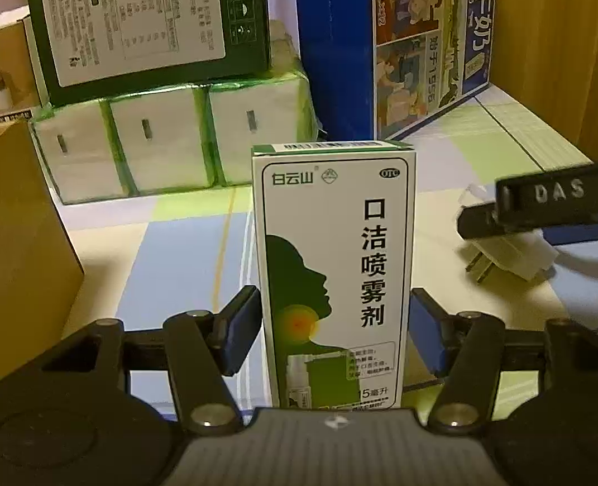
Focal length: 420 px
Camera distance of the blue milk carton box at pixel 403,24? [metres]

0.340 metres.

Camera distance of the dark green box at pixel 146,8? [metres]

0.269 metres.

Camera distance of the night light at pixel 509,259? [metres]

0.242 metres.

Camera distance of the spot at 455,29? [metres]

0.402 metres.

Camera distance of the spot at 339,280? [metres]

0.143 metres.

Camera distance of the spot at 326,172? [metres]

0.131 metres.

